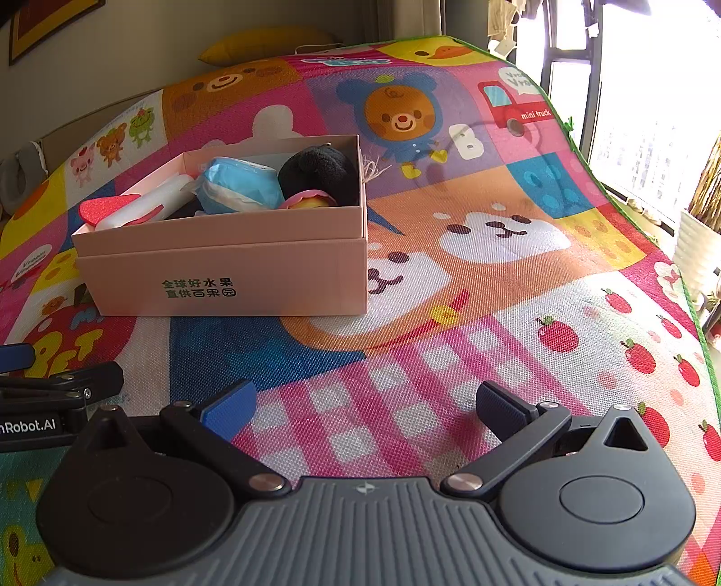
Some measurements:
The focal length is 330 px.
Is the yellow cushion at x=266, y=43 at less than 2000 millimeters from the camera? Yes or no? Yes
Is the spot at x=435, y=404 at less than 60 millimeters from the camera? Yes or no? No
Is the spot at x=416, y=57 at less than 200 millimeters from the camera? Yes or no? No
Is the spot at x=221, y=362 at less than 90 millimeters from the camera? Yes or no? No
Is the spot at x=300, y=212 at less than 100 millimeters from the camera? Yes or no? No
